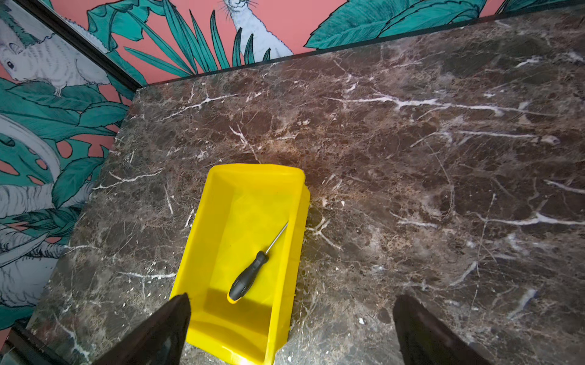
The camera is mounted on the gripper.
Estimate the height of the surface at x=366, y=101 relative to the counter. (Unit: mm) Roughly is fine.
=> About 0 millimeters.
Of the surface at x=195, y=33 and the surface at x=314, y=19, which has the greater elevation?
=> The surface at x=195, y=33.
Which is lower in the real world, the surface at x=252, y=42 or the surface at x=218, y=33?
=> The surface at x=252, y=42.
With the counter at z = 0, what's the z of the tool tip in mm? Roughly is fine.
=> About 235 millimeters.
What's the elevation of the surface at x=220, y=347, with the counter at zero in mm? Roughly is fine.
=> About 77 millimeters.
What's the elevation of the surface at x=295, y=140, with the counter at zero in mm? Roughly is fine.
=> About 0 millimeters.
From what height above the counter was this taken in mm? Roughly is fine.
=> About 334 millimeters.
